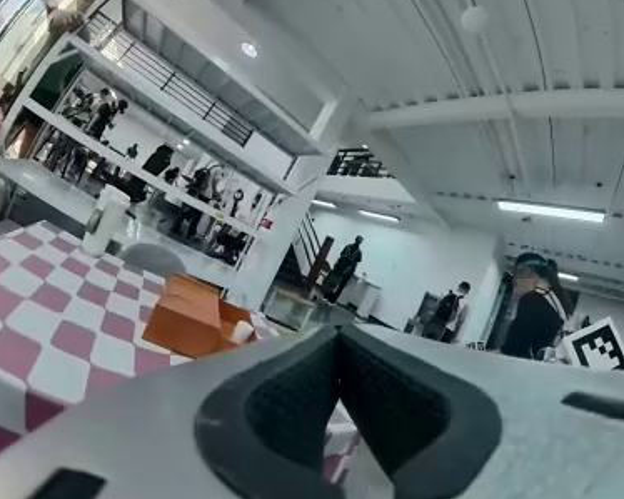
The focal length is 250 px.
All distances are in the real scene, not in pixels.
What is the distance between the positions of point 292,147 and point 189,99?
5.770 metres

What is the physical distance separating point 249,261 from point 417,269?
3718 millimetres

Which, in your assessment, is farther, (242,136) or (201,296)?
(242,136)

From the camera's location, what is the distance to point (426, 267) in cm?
480.4

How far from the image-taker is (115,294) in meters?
0.532

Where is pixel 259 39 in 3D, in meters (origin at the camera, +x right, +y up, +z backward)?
(-0.564, 2.025, -1.943)

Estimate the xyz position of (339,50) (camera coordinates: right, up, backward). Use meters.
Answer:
(0.248, 1.973, -2.037)

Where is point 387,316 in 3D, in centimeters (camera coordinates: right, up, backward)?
(152.9, -140.0, -506.5)

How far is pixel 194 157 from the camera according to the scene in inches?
273.85

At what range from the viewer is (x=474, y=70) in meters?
1.510

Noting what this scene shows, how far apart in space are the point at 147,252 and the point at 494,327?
24.137 ft

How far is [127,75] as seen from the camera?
1.066m

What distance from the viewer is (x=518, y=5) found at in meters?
0.821

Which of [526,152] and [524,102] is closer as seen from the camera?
[524,102]

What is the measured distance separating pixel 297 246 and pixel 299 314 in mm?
4057

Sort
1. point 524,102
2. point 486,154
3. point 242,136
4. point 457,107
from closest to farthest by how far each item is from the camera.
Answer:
point 524,102, point 457,107, point 486,154, point 242,136

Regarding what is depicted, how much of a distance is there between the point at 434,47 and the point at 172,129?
2.272 meters

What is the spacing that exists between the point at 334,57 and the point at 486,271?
434.3 cm

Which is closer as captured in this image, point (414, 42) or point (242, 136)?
point (414, 42)

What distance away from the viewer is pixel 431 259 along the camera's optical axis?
4.783 metres

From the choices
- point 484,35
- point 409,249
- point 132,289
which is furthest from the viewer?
point 409,249

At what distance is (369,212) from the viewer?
5685 millimetres

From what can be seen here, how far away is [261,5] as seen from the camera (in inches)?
67.47
